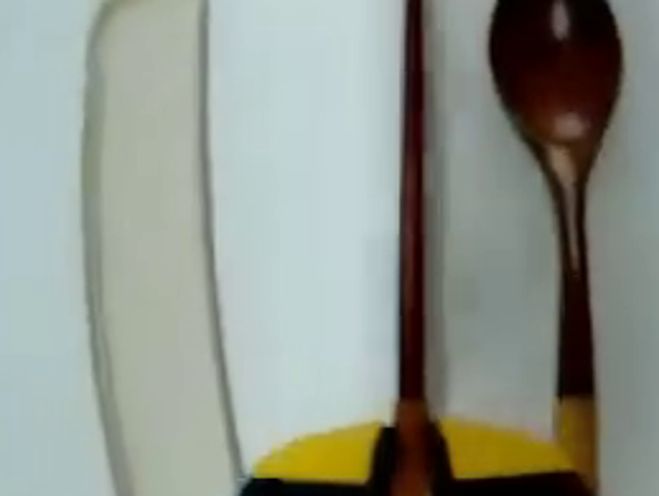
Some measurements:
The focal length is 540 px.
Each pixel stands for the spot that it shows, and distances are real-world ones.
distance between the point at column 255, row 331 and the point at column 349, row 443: 74 millimeters
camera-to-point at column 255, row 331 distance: 167 millimeters
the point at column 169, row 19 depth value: 187 millimeters
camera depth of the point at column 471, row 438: 94 millimeters
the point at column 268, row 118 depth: 170 millimeters
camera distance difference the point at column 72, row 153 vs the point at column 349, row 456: 105 millimeters
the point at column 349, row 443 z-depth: 99 millimeters
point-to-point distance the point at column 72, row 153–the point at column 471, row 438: 183 millimeters
